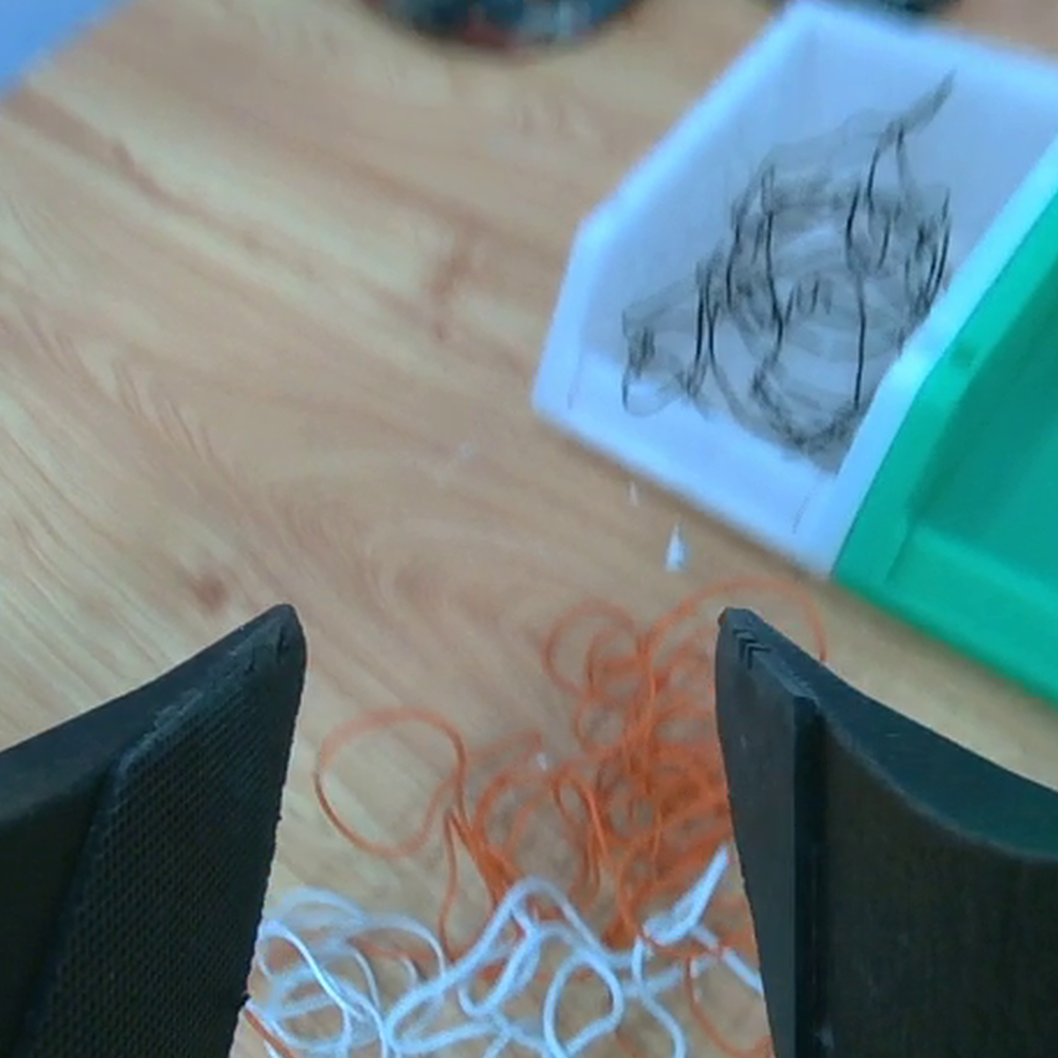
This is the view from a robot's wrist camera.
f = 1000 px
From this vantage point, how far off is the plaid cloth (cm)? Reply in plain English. The distance between the camera and the plaid cloth comes out to 49 cm.
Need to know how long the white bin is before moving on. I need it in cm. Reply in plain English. In the real world, the longest dimension of the white bin is about 19 cm.
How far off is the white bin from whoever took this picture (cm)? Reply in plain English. From the viewpoint of this photo, the white bin is 36 cm away.
